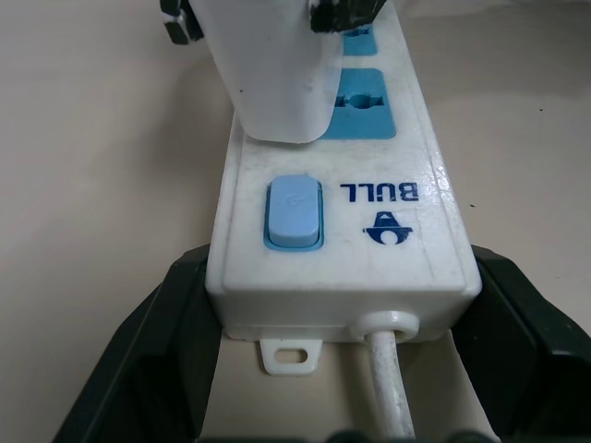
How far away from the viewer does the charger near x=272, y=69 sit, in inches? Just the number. 2.8
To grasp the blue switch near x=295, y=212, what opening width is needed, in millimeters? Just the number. 13
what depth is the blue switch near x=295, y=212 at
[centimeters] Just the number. 8.1
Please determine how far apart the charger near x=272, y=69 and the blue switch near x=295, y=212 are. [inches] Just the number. 1.2
